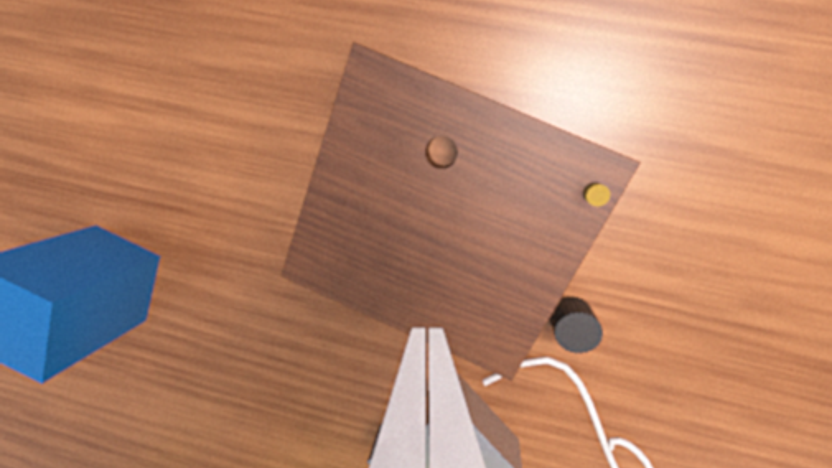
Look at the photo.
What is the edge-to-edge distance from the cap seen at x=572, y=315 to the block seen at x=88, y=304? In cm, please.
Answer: Around 27.5 cm.
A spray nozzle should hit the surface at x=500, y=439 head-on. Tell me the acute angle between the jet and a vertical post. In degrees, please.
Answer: Around 89°.
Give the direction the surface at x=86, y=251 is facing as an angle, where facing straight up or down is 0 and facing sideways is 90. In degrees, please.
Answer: Around 90°.
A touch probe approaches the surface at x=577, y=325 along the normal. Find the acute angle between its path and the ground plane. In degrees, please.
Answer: Around 90°.
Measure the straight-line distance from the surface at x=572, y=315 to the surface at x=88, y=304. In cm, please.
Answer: Around 29.0 cm.
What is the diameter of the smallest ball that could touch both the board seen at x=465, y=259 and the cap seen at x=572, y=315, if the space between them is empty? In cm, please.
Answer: Around 0.4 cm.
